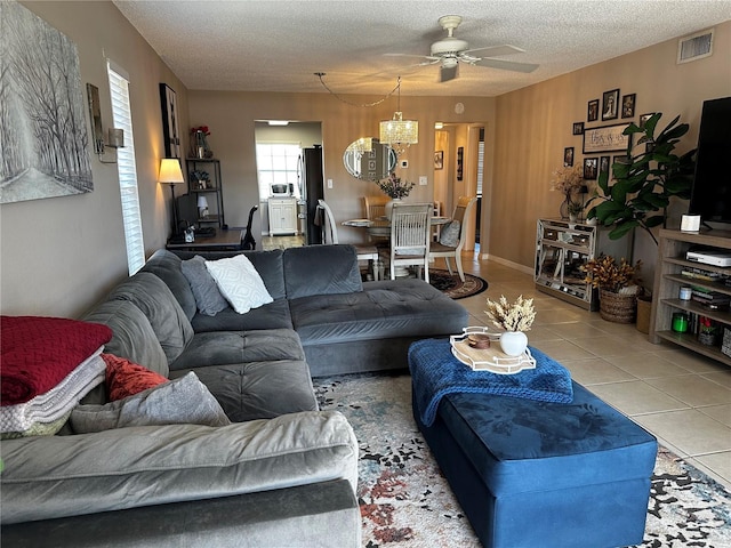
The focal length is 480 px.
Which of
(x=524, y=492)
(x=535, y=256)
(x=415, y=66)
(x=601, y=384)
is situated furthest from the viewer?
(x=535, y=256)

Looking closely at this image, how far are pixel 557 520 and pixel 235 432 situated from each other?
4.03 ft

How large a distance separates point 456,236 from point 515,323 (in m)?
3.75

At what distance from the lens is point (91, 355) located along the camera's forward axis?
1.39 metres

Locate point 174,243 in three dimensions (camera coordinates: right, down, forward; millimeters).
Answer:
(-1752, -277, 4371)

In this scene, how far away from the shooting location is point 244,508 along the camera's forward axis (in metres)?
0.98

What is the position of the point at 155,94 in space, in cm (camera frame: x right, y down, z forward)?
(-190, -163, 433)

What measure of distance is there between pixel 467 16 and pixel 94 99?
258cm

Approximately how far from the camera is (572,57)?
4.79 metres

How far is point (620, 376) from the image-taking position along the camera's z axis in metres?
3.21

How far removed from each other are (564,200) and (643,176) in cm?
159

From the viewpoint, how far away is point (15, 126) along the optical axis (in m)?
1.69

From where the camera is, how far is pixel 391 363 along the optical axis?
3178 mm

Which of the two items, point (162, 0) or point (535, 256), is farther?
point (535, 256)

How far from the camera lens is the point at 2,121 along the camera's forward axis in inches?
63.2

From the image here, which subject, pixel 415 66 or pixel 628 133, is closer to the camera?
pixel 628 133

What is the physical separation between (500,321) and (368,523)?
104 centimetres

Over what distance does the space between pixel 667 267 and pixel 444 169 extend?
19.3ft

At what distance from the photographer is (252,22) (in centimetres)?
357

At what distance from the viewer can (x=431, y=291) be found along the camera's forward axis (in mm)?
3623

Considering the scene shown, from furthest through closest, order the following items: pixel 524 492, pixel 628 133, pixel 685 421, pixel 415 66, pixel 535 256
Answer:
pixel 535 256
pixel 415 66
pixel 628 133
pixel 685 421
pixel 524 492

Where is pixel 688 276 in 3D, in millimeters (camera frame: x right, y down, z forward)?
(2404, 21, 3557)

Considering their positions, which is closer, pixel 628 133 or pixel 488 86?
pixel 628 133
